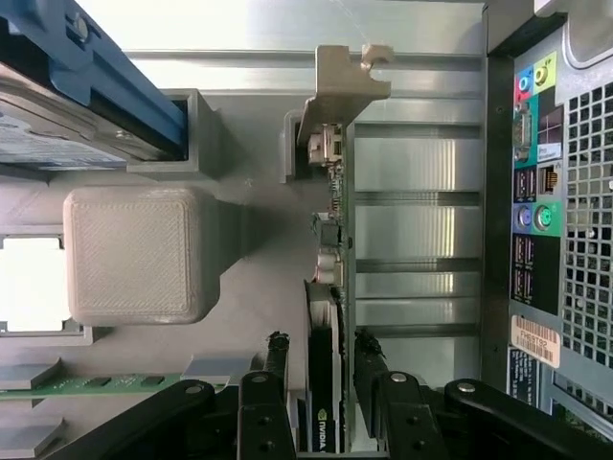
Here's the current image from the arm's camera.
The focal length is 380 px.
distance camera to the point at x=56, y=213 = 21 cm
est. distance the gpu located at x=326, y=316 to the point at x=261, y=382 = 5 cm
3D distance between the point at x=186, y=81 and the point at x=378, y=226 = 14 cm
